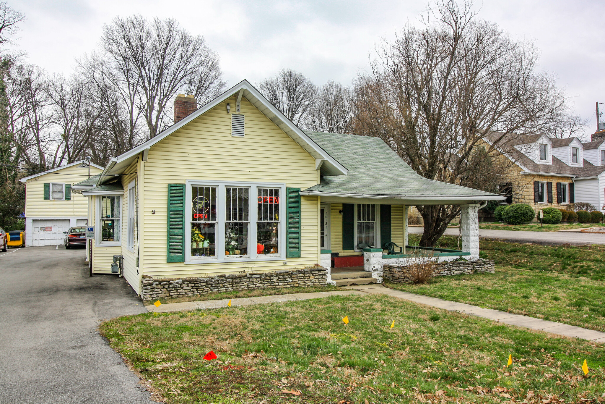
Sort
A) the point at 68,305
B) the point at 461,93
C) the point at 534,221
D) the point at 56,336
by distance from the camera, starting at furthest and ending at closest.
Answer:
the point at 534,221 → the point at 461,93 → the point at 68,305 → the point at 56,336

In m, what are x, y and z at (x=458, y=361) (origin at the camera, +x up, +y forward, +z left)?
(-2.10, 5.21, -2.05)

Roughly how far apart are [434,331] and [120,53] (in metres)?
30.4

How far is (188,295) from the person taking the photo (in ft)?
31.4

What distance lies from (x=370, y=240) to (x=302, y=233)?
4089 mm

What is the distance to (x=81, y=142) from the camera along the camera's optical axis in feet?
117

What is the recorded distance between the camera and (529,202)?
28.6m

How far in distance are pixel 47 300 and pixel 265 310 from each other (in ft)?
18.2

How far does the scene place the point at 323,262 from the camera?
37.6 feet

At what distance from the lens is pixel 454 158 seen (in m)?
18.0

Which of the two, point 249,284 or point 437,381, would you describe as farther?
point 249,284

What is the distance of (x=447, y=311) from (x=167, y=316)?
559 cm

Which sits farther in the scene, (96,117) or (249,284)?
(96,117)

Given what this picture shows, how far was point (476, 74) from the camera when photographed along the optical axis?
56.4 ft

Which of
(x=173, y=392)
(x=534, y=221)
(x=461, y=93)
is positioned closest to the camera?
(x=173, y=392)

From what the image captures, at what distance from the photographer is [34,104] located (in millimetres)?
31219

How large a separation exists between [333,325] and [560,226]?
73.7 feet

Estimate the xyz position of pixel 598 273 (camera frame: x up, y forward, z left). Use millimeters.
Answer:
(-2320, 12898, -9662)

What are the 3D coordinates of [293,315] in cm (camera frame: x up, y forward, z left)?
(-219, 762, 17)

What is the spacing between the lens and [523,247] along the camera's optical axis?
17078 mm

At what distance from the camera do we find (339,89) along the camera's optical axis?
37094 mm

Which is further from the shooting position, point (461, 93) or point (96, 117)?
point (96, 117)

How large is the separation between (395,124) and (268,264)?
34.1ft
